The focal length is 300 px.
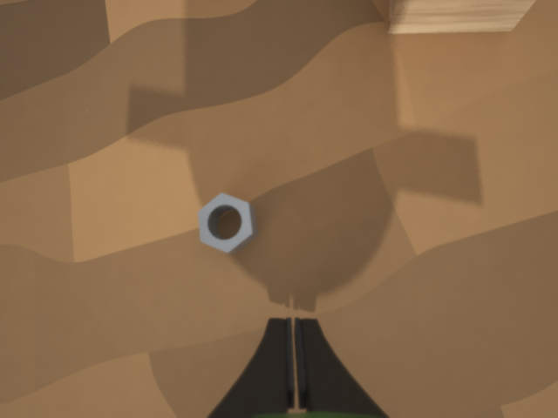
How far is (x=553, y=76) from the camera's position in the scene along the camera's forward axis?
0.361ft

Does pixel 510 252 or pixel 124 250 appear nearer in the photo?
pixel 510 252

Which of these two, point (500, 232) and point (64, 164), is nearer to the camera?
point (500, 232)

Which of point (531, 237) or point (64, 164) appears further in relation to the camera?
point (64, 164)

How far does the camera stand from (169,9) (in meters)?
0.141

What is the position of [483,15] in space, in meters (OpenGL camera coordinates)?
(0.074, 0.071, -0.109)

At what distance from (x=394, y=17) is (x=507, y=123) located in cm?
5.8

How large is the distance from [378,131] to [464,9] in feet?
0.167

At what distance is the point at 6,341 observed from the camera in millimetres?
123

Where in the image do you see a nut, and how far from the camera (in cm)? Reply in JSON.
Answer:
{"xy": [213, 218], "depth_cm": 11.3}

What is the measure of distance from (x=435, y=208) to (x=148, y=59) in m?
0.138

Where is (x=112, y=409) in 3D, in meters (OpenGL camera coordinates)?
(-0.062, -0.075, -0.112)

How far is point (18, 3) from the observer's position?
0.155 m

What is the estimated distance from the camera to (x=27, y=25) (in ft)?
0.497

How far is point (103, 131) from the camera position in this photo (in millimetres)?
134

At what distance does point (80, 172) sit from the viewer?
0.132m

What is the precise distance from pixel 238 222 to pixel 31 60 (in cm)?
13.5

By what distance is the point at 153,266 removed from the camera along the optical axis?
4.71 inches
